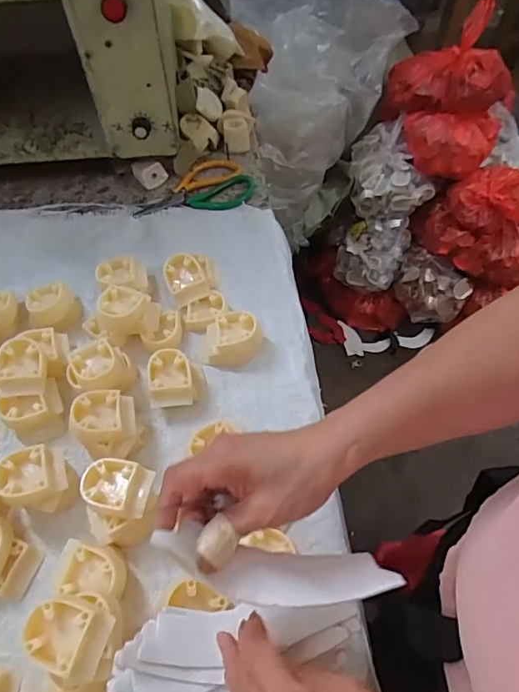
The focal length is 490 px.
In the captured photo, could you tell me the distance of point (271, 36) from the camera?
1062 millimetres

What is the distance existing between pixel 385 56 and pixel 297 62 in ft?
1.107

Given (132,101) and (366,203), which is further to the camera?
(366,203)

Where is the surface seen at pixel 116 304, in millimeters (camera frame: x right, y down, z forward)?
(-164, -47, 552)

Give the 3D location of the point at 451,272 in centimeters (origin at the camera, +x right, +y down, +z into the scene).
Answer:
(51.3, -19.8, 134.7)

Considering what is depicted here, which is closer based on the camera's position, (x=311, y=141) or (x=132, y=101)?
(x=132, y=101)

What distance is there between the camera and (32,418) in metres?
0.505

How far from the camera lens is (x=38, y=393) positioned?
50.7cm

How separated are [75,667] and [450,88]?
1344 millimetres

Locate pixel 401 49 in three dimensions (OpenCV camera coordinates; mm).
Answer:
(370, -774, 1292)

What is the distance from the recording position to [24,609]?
44.1 centimetres

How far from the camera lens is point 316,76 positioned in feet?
3.567

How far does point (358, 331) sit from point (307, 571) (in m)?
1.199

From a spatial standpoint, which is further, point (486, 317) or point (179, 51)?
point (179, 51)

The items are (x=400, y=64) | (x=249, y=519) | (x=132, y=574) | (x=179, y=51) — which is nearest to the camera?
(x=249, y=519)

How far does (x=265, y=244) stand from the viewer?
671mm

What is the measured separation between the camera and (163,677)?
0.332 meters

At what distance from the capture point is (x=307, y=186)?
1.237 metres

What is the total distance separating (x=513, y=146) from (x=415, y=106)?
0.328 m

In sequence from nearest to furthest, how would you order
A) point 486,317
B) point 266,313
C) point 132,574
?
point 486,317 → point 132,574 → point 266,313

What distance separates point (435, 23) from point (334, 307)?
1729mm

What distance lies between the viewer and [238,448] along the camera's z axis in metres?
0.293

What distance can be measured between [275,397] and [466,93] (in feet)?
3.391
